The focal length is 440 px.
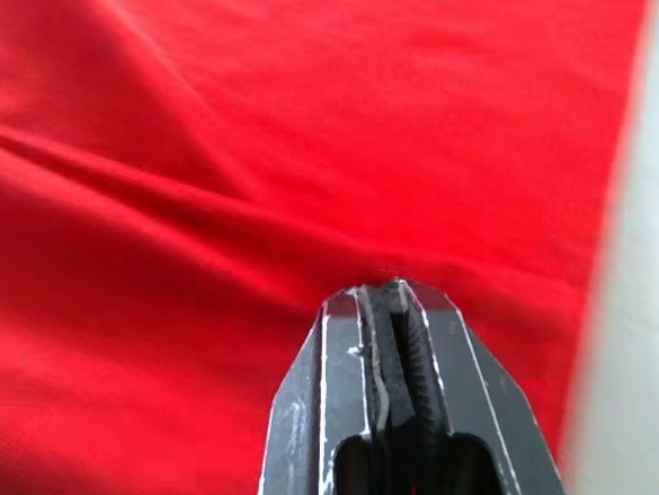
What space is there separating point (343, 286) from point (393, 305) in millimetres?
23

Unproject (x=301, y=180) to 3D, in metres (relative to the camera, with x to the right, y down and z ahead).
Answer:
(-0.008, -0.019, 0.126)

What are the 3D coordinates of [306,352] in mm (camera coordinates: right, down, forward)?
(-4, 17, 70)

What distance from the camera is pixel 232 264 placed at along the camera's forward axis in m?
0.105

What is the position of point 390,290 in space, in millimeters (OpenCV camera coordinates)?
(12, 8, 87)

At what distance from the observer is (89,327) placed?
9.9 cm

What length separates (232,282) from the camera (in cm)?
10.2

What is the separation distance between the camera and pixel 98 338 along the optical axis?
0.098 metres

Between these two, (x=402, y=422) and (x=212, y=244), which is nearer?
(x=402, y=422)

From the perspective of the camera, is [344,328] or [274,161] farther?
[274,161]

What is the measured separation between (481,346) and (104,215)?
0.305 feet

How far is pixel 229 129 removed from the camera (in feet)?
0.447

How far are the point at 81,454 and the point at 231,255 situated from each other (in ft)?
0.163

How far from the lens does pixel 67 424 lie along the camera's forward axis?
0.087 m

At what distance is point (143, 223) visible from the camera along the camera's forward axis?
109mm

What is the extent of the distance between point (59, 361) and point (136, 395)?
1.9 centimetres

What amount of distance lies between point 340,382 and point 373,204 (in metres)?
0.068

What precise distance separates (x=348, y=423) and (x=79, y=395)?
0.065 metres

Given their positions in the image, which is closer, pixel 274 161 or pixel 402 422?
pixel 402 422

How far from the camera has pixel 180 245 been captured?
0.347ft

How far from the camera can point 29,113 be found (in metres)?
0.136
